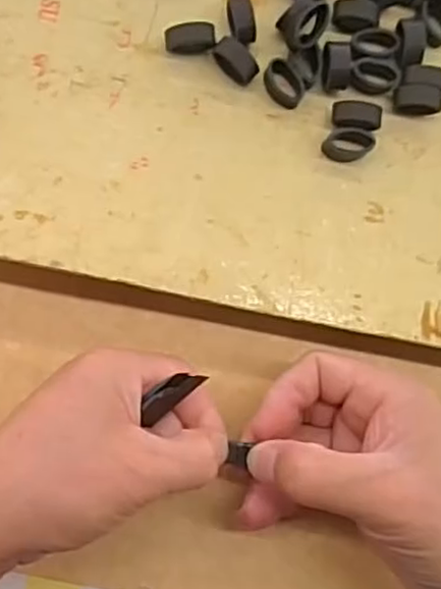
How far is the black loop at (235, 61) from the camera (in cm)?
31.5
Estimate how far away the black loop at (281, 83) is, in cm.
31.7
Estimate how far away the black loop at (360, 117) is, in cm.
31.7
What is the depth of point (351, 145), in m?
0.312
